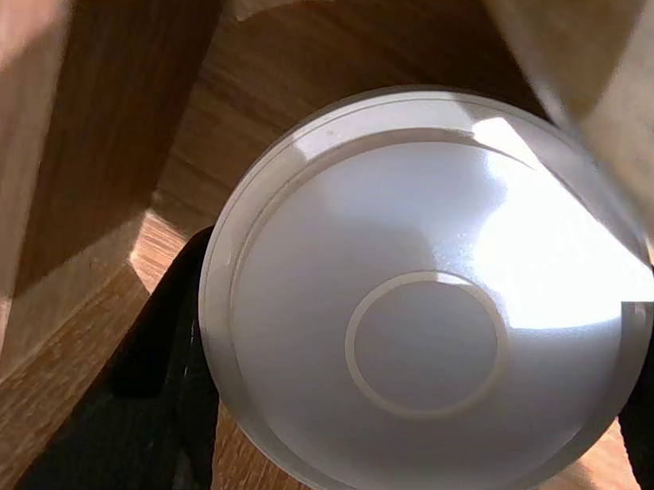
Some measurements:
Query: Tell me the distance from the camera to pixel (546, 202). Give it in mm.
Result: 71 millimetres.
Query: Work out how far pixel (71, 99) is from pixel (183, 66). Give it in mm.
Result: 43 millimetres.
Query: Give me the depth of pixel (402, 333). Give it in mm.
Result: 77 millimetres.
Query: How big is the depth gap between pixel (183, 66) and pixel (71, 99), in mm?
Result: 38 millimetres.
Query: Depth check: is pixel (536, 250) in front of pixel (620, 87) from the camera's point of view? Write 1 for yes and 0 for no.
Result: 1
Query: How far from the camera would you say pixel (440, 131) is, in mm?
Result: 71 millimetres.
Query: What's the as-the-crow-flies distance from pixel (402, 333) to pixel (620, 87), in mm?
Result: 86 millimetres.
